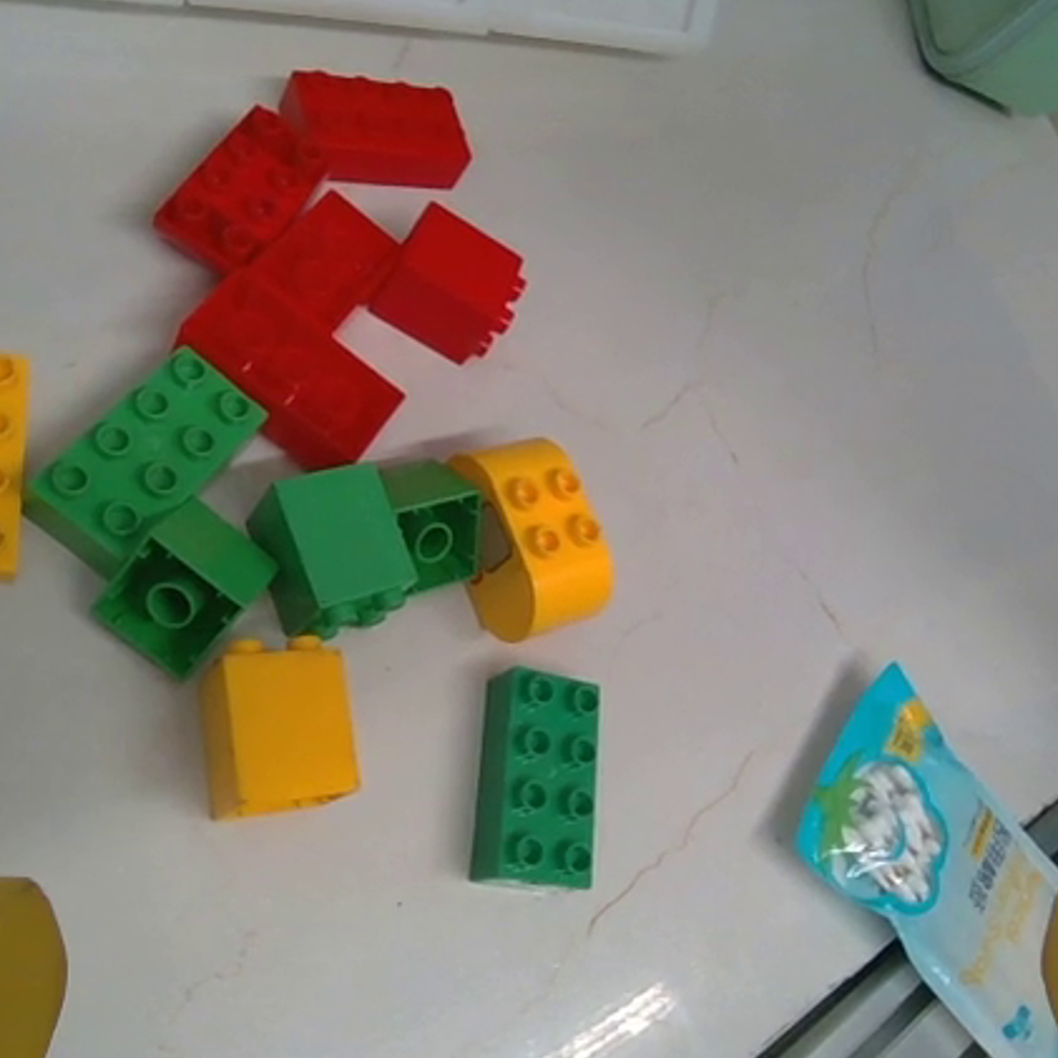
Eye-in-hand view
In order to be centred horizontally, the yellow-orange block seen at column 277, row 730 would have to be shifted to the right.
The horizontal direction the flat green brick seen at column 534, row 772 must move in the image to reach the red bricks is left.
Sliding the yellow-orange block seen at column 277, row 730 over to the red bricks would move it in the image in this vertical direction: up.
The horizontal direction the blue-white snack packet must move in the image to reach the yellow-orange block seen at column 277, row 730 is left.
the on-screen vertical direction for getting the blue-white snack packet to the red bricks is up
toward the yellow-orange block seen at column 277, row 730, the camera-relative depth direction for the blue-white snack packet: closer
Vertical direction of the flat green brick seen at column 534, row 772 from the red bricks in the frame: down
